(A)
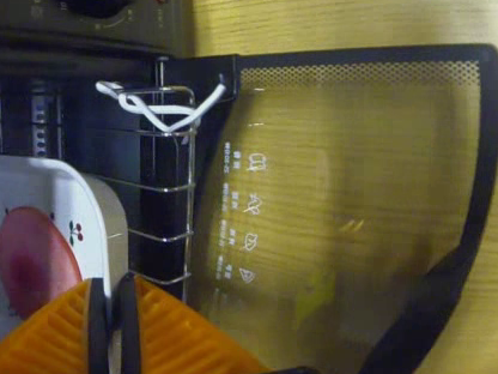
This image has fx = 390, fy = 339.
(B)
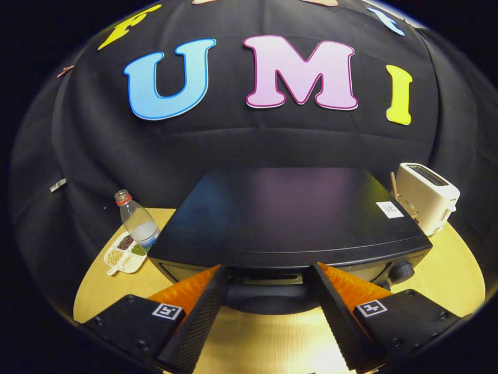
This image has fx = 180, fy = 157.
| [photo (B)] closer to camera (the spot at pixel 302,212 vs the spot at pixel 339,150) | The spot at pixel 302,212. |
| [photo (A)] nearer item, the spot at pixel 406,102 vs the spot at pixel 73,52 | The spot at pixel 73,52. |
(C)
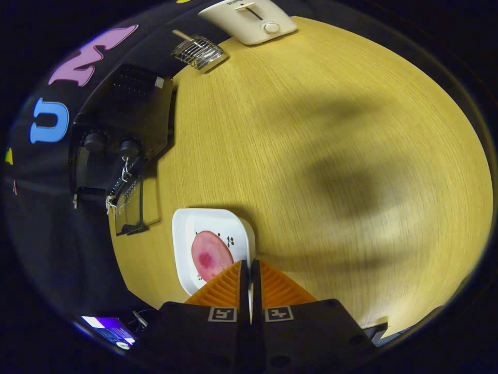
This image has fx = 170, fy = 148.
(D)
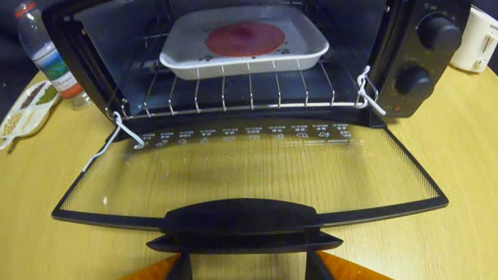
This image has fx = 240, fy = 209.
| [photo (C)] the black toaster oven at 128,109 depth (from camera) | 8.8 inches. |
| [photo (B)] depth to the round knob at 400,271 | 4.8 inches. |
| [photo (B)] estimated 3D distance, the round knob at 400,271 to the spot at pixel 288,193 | 8.0 inches. |
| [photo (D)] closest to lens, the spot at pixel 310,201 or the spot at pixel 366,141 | The spot at pixel 310,201. |
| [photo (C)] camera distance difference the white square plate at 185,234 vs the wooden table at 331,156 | 3.0 inches. |
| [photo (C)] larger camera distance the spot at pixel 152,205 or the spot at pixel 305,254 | The spot at pixel 152,205. |
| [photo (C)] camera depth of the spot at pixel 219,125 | 8.8 inches. |
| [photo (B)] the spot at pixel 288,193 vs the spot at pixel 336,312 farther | The spot at pixel 288,193. |
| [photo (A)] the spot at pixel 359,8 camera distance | 6.4 inches. |
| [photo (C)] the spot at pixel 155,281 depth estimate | 11.9 inches. |
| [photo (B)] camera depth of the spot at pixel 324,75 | 16.7 inches. |
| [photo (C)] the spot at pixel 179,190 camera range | 9.9 inches. |
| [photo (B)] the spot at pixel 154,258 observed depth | 6.2 inches. |
